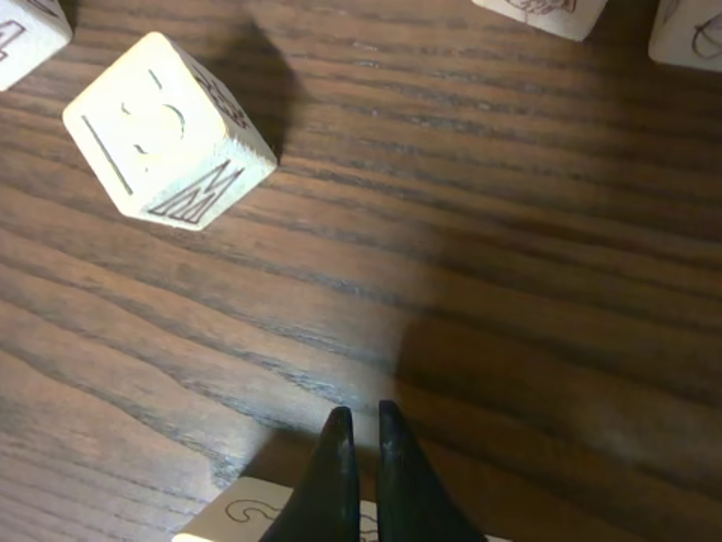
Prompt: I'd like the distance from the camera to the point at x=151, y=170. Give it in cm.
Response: 10.2 cm

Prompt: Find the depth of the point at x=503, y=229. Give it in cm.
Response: 11.7 cm

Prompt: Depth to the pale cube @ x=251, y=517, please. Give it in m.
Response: 0.107 m

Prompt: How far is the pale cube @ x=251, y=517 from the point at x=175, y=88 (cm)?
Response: 9.4 cm

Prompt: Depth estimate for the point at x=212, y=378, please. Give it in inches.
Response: 5.1 in

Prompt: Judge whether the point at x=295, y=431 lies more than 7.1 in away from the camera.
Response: no

